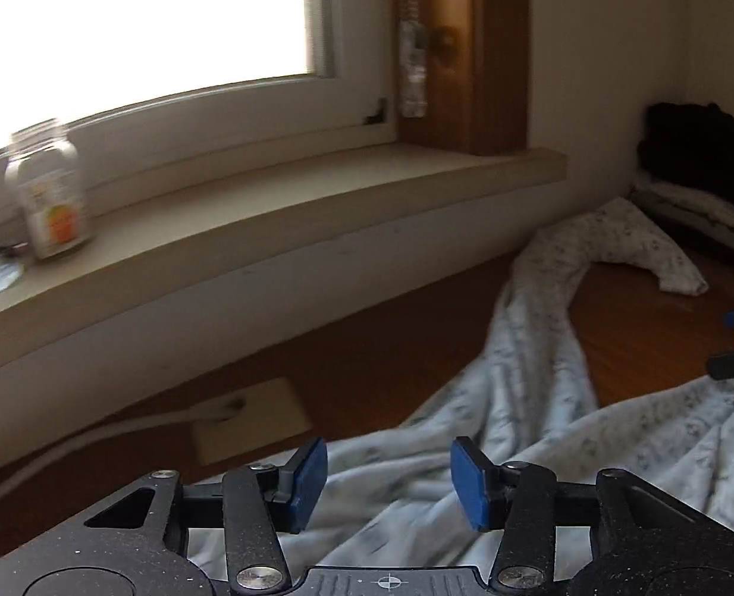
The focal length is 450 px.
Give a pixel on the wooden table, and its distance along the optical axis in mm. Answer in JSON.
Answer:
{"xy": [648, 337], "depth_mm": 314}

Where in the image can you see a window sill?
(262, 218)

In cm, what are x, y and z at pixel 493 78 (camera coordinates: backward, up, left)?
(-35.3, 19.7, -10.8)

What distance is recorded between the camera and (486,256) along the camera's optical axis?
446 millimetres

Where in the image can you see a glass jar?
(50,194)

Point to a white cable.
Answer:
(134, 423)

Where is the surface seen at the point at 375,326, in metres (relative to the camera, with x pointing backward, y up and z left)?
(-0.353, -0.022, -0.006)

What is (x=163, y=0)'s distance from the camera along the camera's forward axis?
0.971 ft

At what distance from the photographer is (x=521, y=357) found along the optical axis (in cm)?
25.4

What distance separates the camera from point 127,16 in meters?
0.284

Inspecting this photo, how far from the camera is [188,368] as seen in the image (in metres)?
0.300

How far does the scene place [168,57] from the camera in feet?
1.054

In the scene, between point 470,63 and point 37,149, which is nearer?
point 37,149

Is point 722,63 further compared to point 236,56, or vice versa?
point 722,63

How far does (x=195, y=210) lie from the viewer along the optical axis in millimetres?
272

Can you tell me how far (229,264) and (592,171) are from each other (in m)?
0.480

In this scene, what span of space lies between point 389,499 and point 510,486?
0.083 meters

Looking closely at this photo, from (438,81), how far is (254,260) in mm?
248

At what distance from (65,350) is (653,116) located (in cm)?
77.2

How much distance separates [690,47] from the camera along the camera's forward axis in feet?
1.978

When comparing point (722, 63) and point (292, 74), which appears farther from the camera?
point (722, 63)
